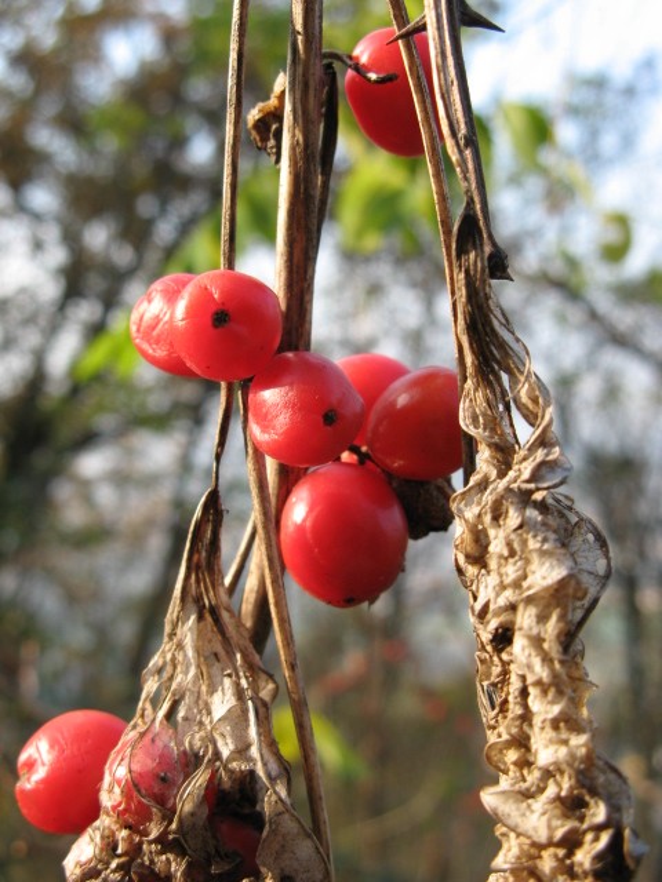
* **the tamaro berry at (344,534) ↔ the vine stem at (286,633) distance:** 1.4 centimeters
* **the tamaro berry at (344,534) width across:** 1.1 centimeters
